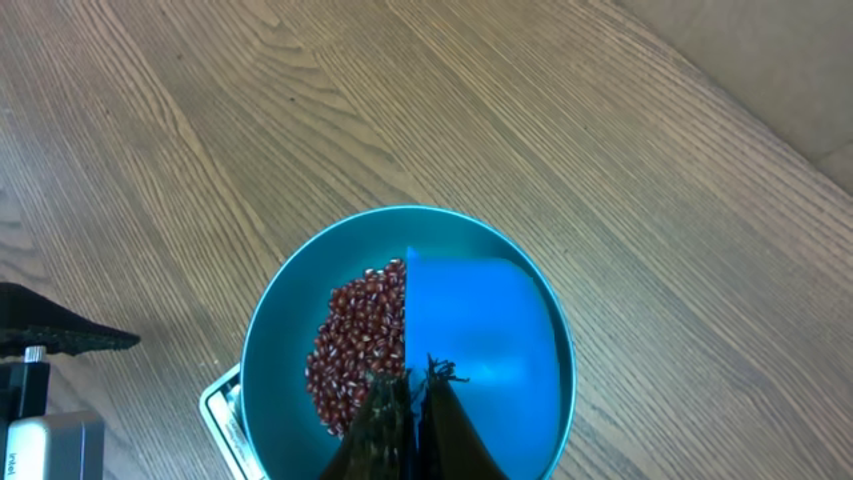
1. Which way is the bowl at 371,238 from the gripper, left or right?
The bowl at 371,238? left.
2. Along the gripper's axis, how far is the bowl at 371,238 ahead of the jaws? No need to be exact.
Roughly 6 inches.
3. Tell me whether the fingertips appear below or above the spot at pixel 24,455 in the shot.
The fingertips appear above the spot at pixel 24,455 in the shot.
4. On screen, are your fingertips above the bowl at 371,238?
No.
